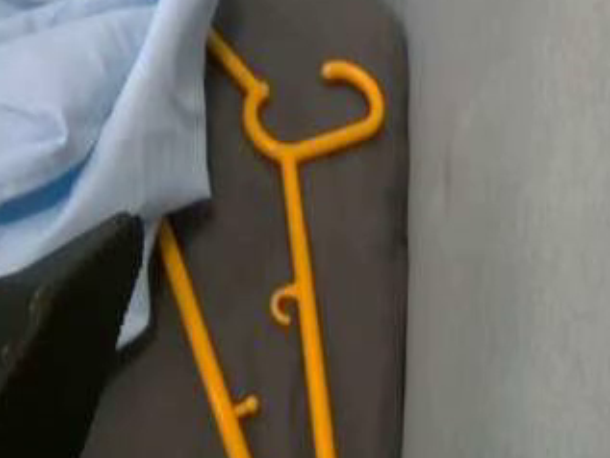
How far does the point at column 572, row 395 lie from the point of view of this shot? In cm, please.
around 25.3 centimeters
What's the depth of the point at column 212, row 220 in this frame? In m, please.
around 0.400 meters
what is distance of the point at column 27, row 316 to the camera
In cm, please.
around 8.9 centimeters
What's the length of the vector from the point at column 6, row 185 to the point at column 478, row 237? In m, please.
around 0.230 meters
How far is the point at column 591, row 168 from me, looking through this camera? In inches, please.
around 11.0 inches
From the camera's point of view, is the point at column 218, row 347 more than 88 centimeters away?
nope
